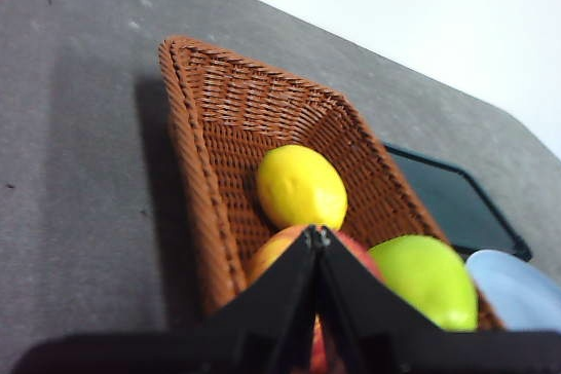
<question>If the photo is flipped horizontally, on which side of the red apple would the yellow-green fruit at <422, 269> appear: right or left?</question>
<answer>left</answer>
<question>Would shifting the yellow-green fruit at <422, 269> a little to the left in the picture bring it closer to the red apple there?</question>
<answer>yes</answer>
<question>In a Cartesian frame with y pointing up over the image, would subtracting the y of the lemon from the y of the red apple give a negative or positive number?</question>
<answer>negative</answer>
